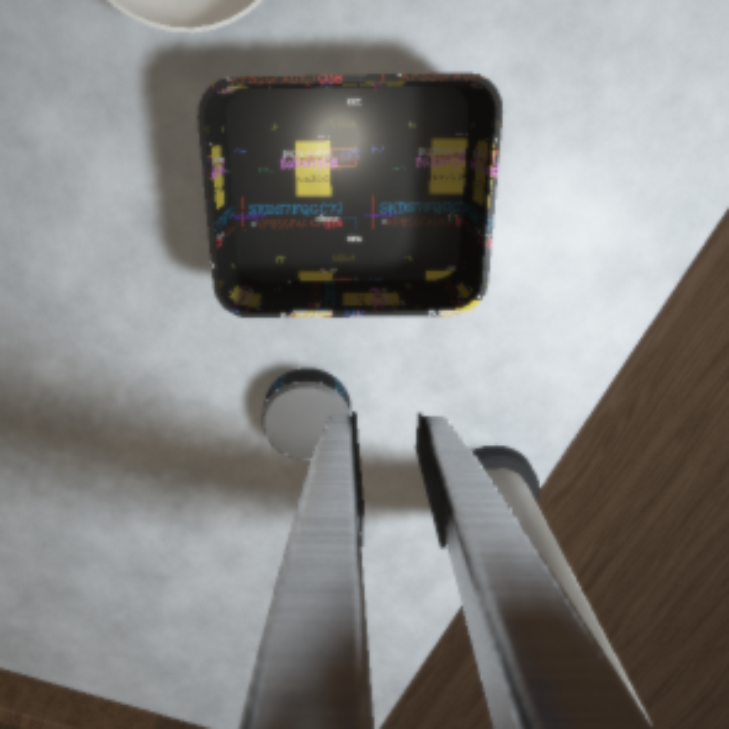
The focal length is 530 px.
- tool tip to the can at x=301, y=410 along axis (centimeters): 31.4
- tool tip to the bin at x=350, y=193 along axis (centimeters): 34.8
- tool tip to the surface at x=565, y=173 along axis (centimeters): 35.0
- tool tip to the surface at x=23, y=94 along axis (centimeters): 35.4
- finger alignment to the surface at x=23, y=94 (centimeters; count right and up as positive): (-26.5, 8.1)
